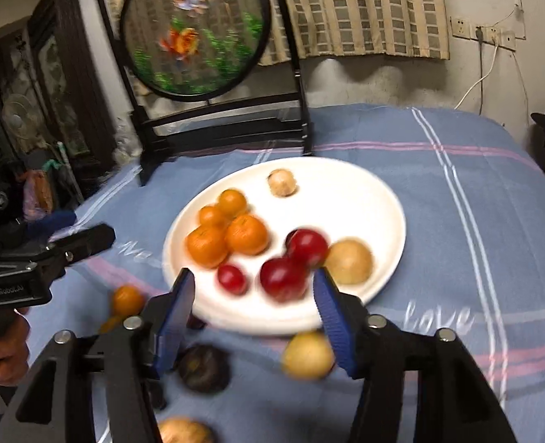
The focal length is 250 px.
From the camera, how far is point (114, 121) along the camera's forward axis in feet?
4.313

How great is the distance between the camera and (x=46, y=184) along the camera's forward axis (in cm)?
127.7

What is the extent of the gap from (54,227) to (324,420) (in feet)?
0.924

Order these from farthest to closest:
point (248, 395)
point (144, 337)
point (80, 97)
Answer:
point (80, 97) > point (248, 395) > point (144, 337)

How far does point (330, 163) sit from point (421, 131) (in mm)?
212

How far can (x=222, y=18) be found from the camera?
0.303m

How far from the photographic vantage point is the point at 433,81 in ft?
2.421

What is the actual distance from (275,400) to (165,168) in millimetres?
474

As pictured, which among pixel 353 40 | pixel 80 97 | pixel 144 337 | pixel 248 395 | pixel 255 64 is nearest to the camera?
pixel 144 337

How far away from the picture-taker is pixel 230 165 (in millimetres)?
434

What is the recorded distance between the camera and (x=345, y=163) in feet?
1.038

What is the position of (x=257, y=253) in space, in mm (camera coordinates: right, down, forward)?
(-15, 33, 260)

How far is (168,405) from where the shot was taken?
160mm

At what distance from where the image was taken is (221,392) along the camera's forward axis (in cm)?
16.9

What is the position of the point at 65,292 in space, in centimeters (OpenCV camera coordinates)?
(-29.6, 10.9, 26.5)

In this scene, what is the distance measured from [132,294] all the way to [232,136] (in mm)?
334

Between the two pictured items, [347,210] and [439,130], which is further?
[439,130]

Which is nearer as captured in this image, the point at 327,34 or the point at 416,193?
the point at 416,193

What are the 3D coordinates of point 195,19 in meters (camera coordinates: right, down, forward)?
(-0.121, -0.334, 0.305)

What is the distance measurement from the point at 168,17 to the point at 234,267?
42.4 centimetres

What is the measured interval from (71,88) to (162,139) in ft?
3.993

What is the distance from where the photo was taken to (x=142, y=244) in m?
0.312

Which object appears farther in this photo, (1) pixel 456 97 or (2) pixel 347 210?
(1) pixel 456 97
